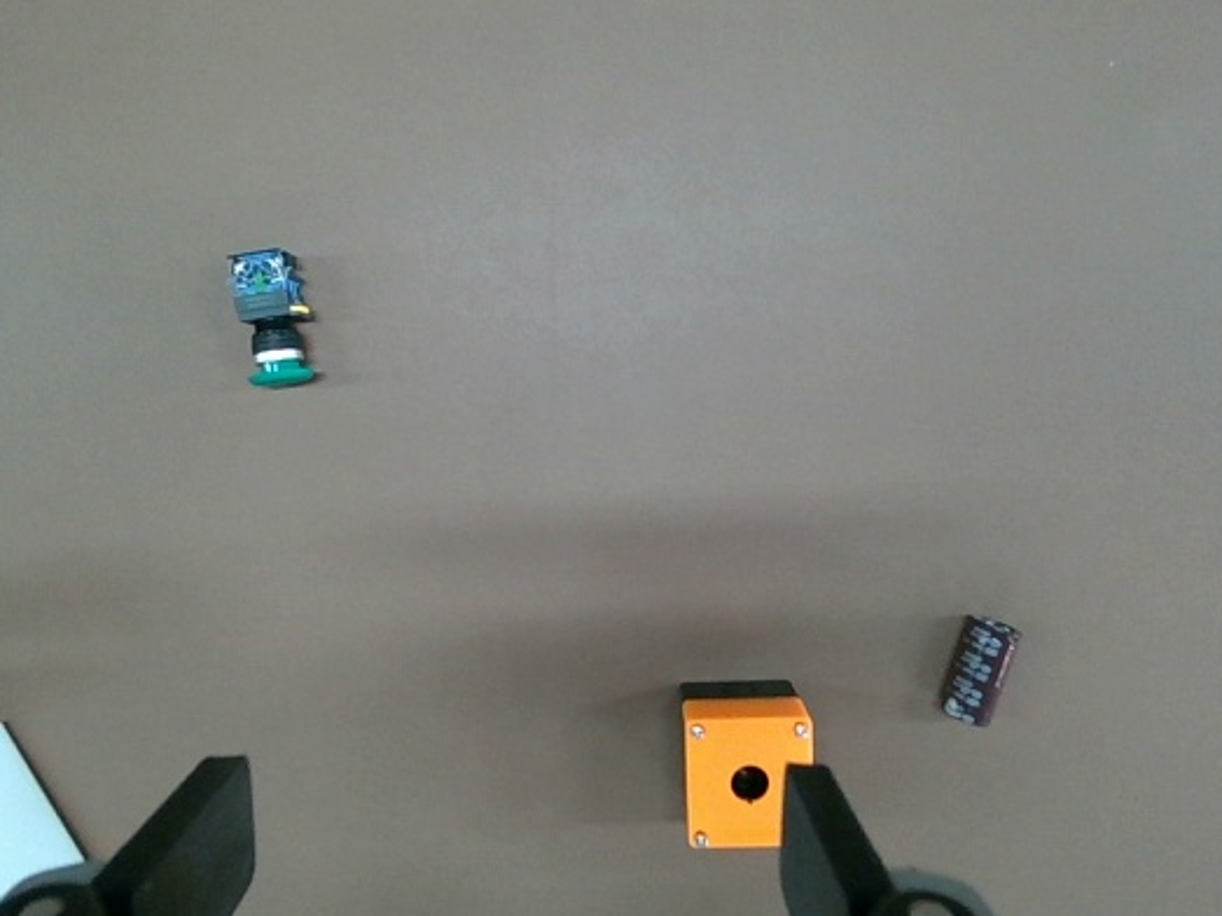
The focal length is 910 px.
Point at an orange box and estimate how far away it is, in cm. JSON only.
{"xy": [748, 727], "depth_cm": 51.6}
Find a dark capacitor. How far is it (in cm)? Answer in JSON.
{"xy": [987, 641], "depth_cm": 54.4}
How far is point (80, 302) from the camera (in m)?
0.570
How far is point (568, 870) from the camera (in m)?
0.597
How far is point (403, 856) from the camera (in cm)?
60.1
